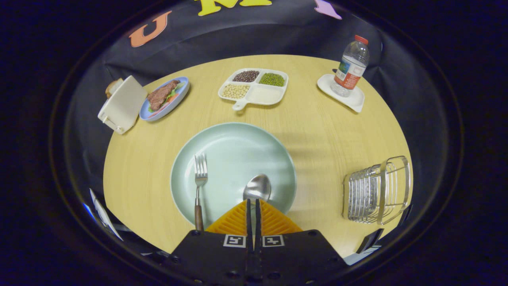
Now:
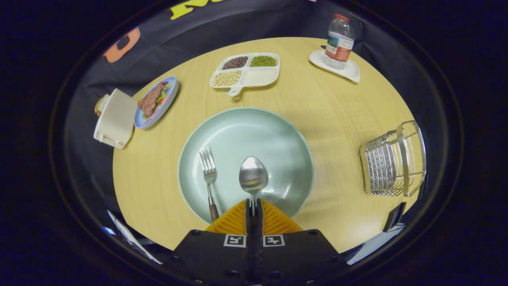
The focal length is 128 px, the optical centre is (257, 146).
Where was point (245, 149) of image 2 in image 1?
[237, 161]
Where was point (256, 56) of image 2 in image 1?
[267, 73]
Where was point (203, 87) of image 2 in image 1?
[211, 94]
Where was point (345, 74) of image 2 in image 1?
[348, 103]
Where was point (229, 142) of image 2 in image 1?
[224, 152]
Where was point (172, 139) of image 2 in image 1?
[172, 138]
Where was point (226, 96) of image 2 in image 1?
[230, 108]
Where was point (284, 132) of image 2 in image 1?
[276, 152]
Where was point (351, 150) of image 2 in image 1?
[337, 178]
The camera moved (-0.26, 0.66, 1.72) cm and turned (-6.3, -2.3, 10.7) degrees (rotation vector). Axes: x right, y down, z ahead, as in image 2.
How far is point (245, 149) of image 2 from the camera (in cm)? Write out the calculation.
In image 1: (237, 161)
Lens distortion: small
Without the rotation = (237, 161) rotated by (6.3, 2.3, -10.7) degrees = (244, 150)
Disparity in x = 244 - 245 = -1 px, too small to triangulate
Estimated depth: about 19.9 cm
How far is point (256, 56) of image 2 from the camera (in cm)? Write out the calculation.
In image 1: (267, 73)
Lens distortion: too large to triangulate
Estimated depth: about 27.5 cm
